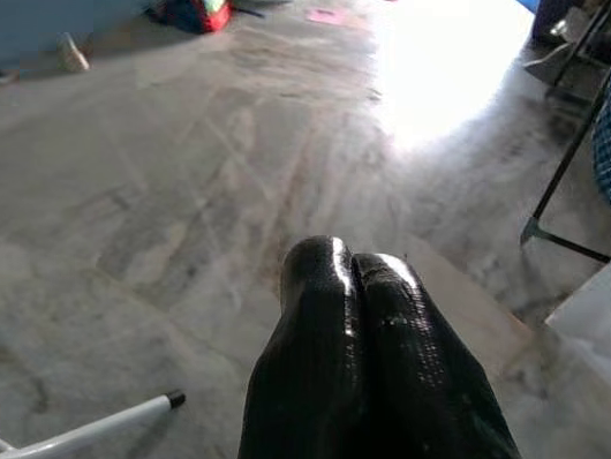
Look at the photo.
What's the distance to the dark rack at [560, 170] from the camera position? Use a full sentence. Measured from the camera, the dark rack at [560, 170] is 103.3 centimeters away.
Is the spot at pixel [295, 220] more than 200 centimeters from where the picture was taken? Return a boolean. False
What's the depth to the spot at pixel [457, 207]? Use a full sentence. From where the picture was taken, the spot at pixel [457, 207] is about 118.0 centimeters away.
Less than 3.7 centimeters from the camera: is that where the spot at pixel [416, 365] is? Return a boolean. False
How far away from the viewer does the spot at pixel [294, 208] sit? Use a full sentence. Along the camera's viewing axis, the spot at pixel [294, 208] is 110.2 centimeters out.
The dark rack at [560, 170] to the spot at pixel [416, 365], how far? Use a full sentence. The dark rack at [560, 170] and the spot at pixel [416, 365] sit about 113.2 centimeters from each other.
